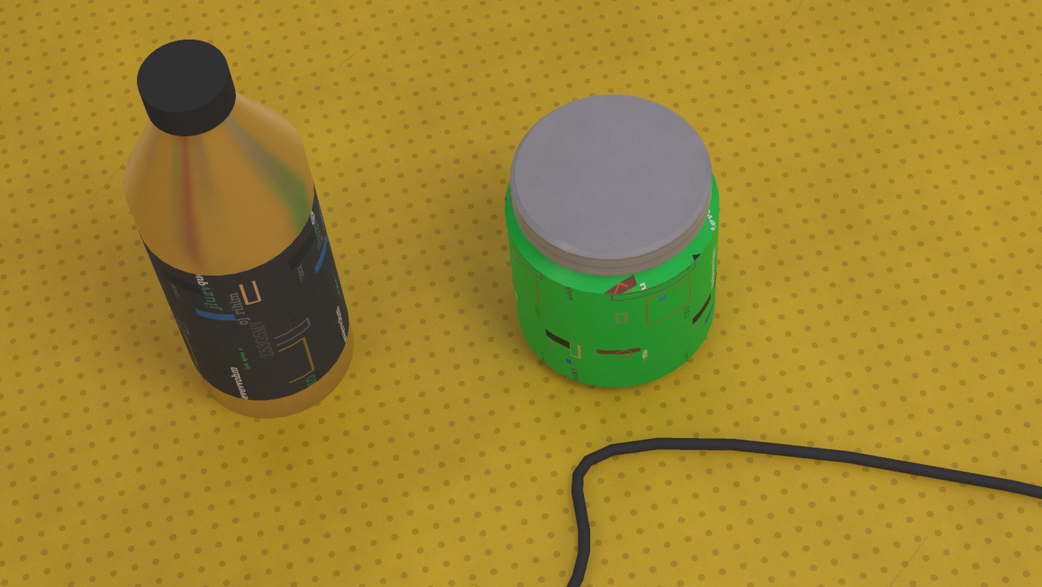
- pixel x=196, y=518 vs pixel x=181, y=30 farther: pixel x=181, y=30
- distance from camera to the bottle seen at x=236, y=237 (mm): 652
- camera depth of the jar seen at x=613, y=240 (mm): 677
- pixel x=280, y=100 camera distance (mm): 840
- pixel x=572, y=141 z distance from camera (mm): 701
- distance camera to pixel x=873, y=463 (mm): 725
